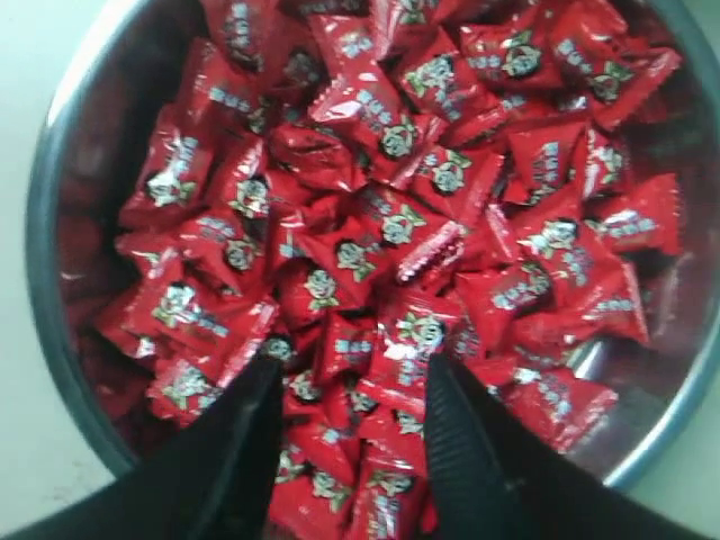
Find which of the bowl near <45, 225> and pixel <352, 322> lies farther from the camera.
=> pixel <352, 322>
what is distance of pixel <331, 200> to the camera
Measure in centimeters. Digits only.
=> 19.6
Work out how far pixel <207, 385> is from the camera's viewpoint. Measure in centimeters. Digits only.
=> 18.3
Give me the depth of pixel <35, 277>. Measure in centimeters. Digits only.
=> 17.3
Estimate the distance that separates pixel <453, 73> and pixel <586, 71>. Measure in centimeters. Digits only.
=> 4.3
